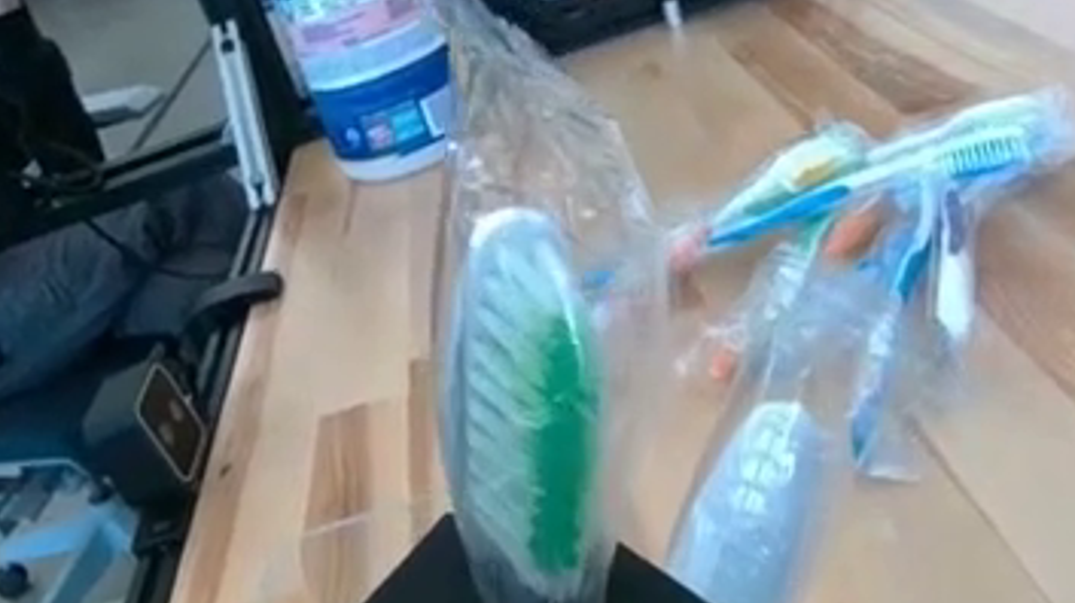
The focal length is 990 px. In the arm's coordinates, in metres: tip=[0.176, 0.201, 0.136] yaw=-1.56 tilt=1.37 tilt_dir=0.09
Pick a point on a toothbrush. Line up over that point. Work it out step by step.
Toothbrush: at (497, 476)
Spot straight below the gripper: below the picture
Error right in the picture: about 0.004 m
Error up in the picture: about -0.011 m, ignoring height (the point only appears above the landing spot because of the viewpoint)
Picture right, in the arm's axes = (cos(yaw), sin(yaw)) = (cos(-1.56), sin(-1.56)) = (0.011, -1.000)
Picture up, in the arm's axes = (-sin(yaw), cos(yaw)) = (1.000, 0.011)
Move = error right * picture right + error up * picture up = 0.004 * (0.011, -1.000) + (-0.011) * (1.000, 0.011) = (-0.011, -0.004) m
Target = tip + move = (0.176, 0.201) + (-0.011, -0.004) = (0.165, 0.197) m
Length of the move = sqrt((-0.011)^2 + (-0.004)^2) = 0.012 m
Lined up before moving (within 0.02 m)? 0.012 < 0.02, so yes
